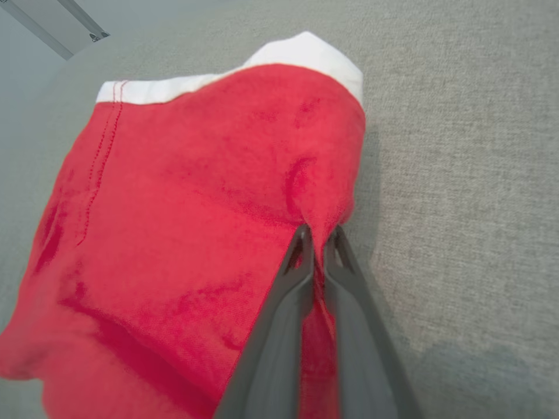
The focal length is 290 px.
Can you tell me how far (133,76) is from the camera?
0.301 meters

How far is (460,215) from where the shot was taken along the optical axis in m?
0.112

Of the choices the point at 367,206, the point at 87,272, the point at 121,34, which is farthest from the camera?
the point at 121,34

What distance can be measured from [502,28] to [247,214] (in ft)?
0.566

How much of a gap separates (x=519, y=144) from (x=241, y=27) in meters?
0.244

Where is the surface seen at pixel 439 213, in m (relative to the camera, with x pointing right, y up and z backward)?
(0.068, -0.002, -0.116)

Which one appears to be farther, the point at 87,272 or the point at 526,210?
the point at 87,272

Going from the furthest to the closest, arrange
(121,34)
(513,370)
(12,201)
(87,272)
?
(121,34)
(12,201)
(87,272)
(513,370)

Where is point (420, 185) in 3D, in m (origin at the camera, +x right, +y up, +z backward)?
(0.063, 0.011, -0.124)

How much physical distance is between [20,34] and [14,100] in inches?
6.94

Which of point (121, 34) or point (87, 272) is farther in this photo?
point (121, 34)

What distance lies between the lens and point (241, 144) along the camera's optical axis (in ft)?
0.448

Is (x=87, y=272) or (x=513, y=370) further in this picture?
(x=87, y=272)

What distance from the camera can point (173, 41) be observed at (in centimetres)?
30.7

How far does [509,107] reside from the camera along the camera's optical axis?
12.1 centimetres

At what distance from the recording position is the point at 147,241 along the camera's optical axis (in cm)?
15.8

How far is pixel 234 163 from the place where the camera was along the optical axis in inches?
5.49

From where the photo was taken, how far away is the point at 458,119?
0.129 m

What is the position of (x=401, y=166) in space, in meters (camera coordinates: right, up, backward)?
(0.058, 0.021, -0.132)

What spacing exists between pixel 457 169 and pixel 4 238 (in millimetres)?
366

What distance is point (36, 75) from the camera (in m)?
0.820

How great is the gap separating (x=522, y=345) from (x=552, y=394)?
16 mm

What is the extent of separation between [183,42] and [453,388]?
0.343 meters
